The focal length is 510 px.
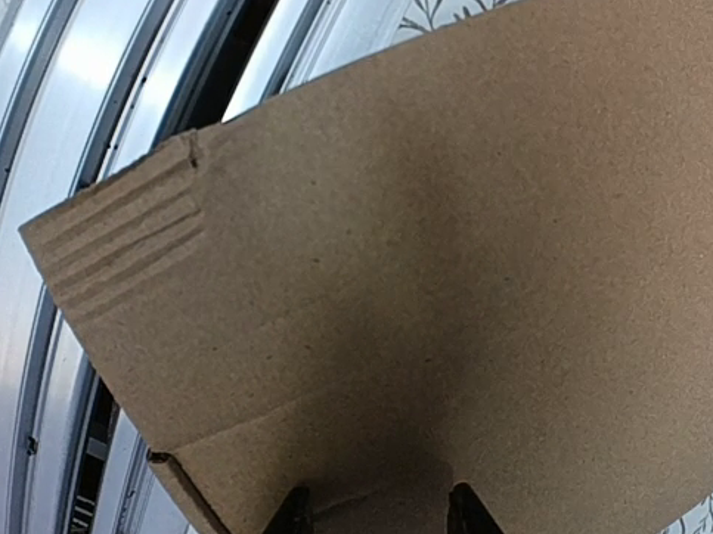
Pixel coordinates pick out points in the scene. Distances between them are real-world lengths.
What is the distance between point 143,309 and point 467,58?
70 millimetres

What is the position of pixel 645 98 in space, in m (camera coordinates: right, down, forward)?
(0.058, -0.033, 0.085)

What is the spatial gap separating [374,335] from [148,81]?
93 mm

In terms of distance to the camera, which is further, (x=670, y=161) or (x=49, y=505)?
(x=49, y=505)

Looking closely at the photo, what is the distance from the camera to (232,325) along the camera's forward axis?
8.4 cm

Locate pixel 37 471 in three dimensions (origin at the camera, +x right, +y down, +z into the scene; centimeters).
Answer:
(-11.0, 7.1, 14.1)

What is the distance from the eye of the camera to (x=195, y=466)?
8.9cm

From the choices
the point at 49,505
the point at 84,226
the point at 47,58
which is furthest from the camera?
the point at 49,505

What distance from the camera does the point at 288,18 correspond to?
0.429 ft

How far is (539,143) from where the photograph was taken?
0.274ft

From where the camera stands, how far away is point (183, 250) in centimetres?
8.0

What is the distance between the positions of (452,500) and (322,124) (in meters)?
0.07

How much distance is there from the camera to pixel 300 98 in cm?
7.7

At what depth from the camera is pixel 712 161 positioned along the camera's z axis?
0.09 m

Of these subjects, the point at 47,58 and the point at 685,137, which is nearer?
the point at 685,137

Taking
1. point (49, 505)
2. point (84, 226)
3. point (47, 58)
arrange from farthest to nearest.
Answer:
point (49, 505), point (47, 58), point (84, 226)

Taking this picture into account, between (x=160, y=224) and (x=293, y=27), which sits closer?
(x=160, y=224)

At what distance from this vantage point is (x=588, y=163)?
0.09 metres

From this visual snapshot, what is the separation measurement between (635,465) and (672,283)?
0.04m

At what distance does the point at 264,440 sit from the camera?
0.292ft

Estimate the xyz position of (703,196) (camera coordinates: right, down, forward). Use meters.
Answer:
(0.075, -0.015, 0.090)

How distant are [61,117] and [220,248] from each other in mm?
82
